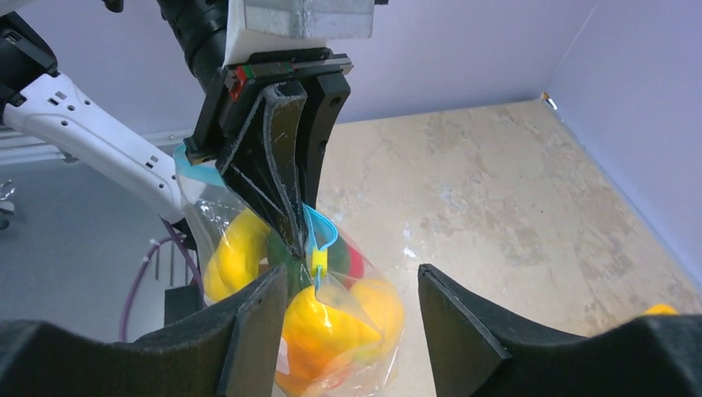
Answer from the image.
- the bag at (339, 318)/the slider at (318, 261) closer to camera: The slider.
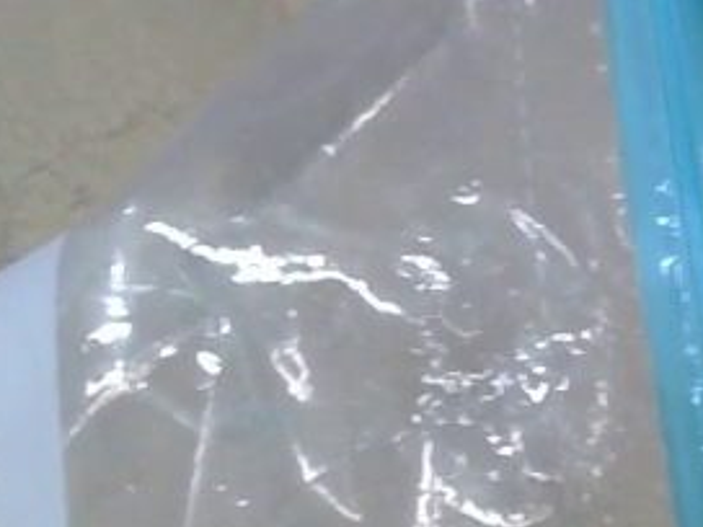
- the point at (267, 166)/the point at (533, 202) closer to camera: The point at (533, 202).
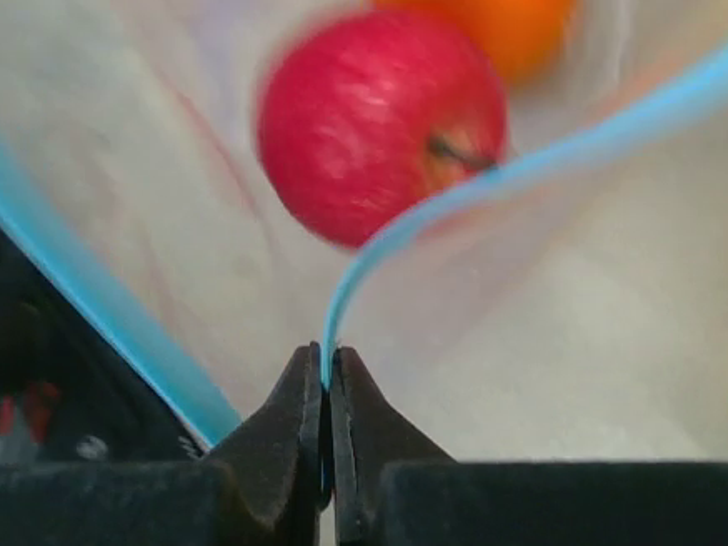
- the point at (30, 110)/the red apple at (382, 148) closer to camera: The red apple at (382, 148).
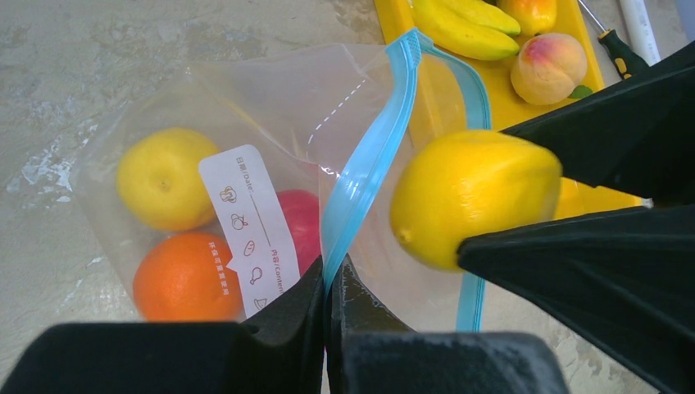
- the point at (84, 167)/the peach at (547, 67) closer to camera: The point at (84, 167).
